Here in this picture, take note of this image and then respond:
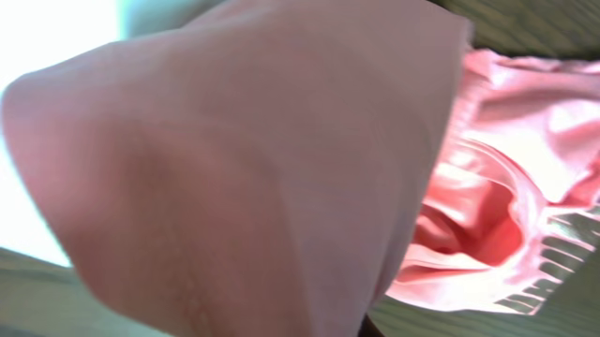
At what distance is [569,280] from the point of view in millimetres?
267

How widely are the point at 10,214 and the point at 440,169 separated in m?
0.26

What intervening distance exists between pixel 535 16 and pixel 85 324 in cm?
37.3

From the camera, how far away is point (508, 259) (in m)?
0.21

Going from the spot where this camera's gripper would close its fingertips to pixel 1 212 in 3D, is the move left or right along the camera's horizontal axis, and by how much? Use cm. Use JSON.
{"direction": "left", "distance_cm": 17.4}

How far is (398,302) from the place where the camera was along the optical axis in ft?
0.79

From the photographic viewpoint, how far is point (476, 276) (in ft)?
0.71

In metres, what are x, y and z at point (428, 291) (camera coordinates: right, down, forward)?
(0.091, 0.089, 0.219)

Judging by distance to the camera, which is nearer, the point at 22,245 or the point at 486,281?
the point at 22,245

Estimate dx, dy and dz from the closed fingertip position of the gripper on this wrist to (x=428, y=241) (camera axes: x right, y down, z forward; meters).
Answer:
(0.086, 0.015, 0.109)

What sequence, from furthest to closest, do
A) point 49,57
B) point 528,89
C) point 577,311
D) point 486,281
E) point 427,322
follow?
point 577,311, point 427,322, point 486,281, point 528,89, point 49,57

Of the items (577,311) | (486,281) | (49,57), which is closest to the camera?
(49,57)

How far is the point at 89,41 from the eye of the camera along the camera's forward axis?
0.16 meters

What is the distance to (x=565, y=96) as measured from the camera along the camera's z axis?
0.639 ft

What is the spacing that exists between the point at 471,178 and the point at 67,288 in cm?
27.2

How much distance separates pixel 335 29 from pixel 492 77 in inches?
4.17

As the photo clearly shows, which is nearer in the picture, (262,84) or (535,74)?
(262,84)

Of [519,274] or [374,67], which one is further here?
[519,274]

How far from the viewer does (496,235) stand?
0.702 feet

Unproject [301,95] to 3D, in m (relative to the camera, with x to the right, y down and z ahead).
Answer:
(-0.001, -0.036, 0.147)

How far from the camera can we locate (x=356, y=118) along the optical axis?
0.527 ft

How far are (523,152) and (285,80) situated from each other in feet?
0.54

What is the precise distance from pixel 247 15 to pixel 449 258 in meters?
0.20

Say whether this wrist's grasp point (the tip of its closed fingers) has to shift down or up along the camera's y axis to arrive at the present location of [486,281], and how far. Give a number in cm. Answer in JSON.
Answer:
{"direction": "down", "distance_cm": 4.9}

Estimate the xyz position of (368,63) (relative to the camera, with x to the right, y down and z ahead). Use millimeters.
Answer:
(37, -59, 168)

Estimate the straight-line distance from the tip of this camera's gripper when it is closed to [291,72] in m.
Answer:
0.10

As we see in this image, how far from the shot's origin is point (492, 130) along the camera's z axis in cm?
19.0
